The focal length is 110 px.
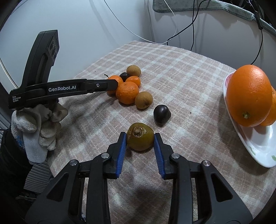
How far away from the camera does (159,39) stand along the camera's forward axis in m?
0.457

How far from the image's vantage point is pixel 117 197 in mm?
90

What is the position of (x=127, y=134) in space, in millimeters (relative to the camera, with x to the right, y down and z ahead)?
(-13, 29, 115)

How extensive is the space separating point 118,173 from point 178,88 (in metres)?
0.160

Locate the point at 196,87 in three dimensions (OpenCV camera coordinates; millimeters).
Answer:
(104, -39, 167)

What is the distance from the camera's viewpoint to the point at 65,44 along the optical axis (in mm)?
230

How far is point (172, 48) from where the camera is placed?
0.892 ft

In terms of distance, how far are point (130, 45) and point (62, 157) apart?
0.413 m

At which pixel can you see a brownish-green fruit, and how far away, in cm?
(140,138), 10.6 cm

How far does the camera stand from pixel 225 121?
0.385 feet

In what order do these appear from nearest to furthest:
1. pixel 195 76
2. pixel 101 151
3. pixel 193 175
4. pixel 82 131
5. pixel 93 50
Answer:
pixel 193 175, pixel 101 151, pixel 82 131, pixel 195 76, pixel 93 50

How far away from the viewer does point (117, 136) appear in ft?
0.466

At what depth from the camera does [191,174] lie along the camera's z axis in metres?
0.061

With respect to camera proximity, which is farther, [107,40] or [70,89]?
[107,40]

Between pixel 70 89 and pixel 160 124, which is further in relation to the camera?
pixel 160 124

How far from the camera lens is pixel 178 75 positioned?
0.640 ft

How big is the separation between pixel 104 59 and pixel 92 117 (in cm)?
24.2

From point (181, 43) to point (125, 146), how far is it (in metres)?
0.494
